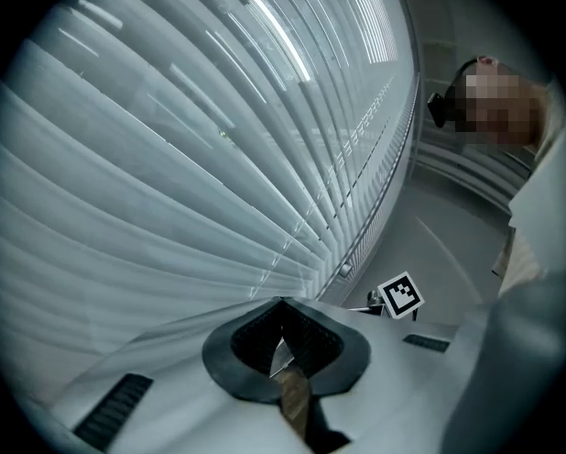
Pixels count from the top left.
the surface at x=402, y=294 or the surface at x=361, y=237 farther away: the surface at x=361, y=237
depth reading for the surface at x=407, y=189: 120 cm
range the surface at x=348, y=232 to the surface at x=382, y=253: 126 cm
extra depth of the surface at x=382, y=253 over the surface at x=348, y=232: 90 cm
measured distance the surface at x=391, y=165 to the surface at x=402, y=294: 30 cm
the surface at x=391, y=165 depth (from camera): 29 cm
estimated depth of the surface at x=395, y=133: 29 cm
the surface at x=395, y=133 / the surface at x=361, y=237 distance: 33 cm
